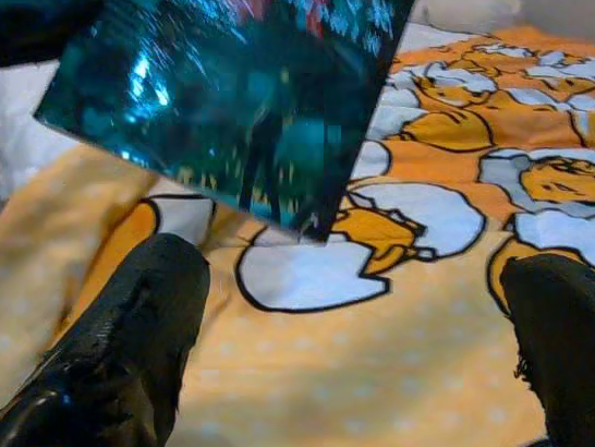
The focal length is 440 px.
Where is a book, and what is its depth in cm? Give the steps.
Location: (232, 82)
Edges: (102, 7), (374, 107)
Size in pixels = √((374 - 102)² + (107 - 7)²) = 290 px
True size ≈ 13.3 cm
Distance = focal length × true size / size in pixels = 440 × 13.3 / 290 = 20.2 cm
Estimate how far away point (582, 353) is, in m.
0.074
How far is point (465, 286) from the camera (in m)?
0.356
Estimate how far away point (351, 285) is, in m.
0.357
